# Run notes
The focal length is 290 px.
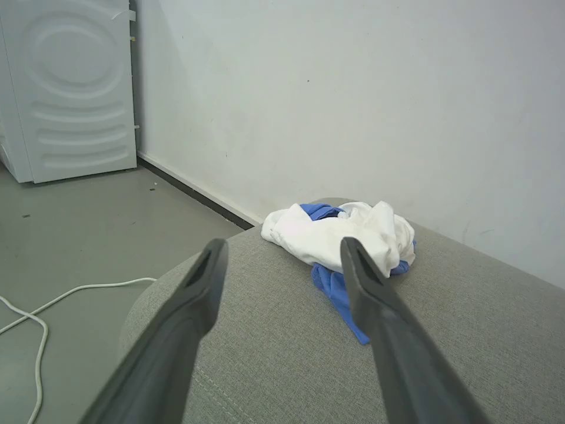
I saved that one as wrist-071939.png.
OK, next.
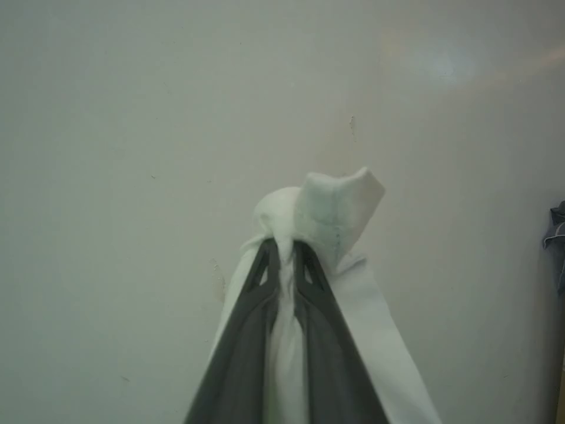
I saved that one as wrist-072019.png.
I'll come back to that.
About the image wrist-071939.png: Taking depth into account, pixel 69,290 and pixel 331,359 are 79.0cm apart.
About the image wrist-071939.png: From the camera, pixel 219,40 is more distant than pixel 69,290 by 18.8cm.
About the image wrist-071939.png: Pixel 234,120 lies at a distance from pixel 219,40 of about 26.7cm.
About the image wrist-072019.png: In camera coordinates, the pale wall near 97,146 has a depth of 41.6cm.
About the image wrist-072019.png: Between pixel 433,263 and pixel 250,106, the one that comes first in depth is pixel 250,106.
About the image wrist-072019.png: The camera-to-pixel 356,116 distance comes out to 56.0cm.
